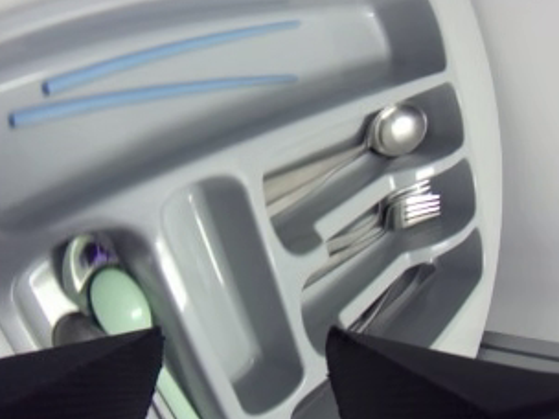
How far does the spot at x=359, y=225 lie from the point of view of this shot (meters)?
approximately 0.310 meters

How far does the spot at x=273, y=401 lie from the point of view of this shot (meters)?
approximately 0.208 meters

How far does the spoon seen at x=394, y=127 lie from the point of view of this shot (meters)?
approximately 0.316 meters

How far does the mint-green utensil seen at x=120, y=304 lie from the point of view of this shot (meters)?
approximately 0.172 meters

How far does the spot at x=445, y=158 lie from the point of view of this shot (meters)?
approximately 0.310 meters

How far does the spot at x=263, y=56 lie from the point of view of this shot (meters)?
approximately 0.252 meters

